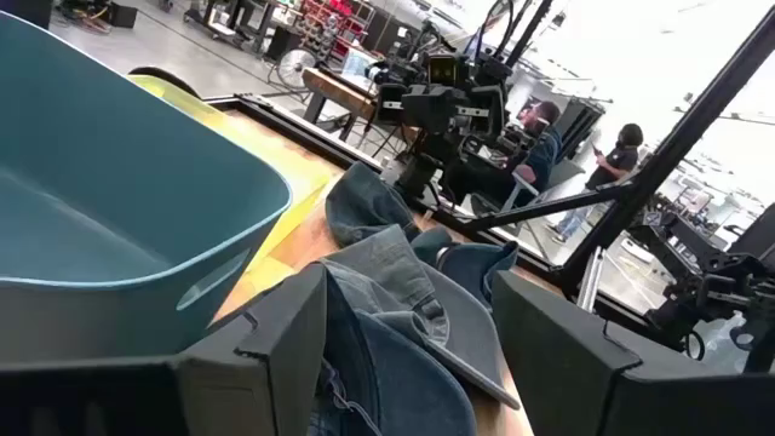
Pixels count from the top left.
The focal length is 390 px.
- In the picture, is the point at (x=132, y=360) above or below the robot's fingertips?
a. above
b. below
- b.
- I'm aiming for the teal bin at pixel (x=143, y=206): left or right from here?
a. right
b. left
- b.
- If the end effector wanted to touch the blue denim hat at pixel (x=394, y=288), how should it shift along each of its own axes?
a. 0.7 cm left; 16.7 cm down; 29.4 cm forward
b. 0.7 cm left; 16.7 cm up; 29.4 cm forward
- a.
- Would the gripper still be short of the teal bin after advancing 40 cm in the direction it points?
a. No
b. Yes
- a.
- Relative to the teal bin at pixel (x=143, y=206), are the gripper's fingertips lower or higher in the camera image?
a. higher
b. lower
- b.
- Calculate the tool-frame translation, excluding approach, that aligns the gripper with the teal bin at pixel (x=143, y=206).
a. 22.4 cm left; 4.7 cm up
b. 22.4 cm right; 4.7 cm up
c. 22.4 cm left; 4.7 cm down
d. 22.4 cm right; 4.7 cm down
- c.
